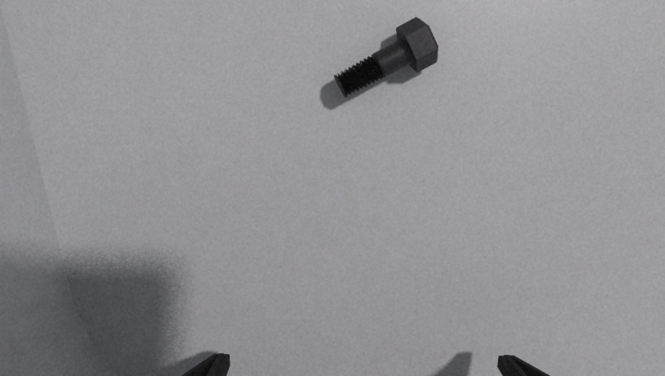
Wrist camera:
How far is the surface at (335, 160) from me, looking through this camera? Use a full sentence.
Along the camera's viewing axis, the surface at (335, 160) is 142 mm out.
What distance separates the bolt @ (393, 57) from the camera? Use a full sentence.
The camera sees the bolt @ (393, 57) at a depth of 126 mm.
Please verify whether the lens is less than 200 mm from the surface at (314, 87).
Yes
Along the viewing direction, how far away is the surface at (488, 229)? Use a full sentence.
The picture puts the surface at (488, 229) at a depth of 148 mm.
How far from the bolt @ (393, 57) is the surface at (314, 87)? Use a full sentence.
In the real scene, the surface at (314, 87) and the bolt @ (393, 57) are separated by 26 mm, point to point.
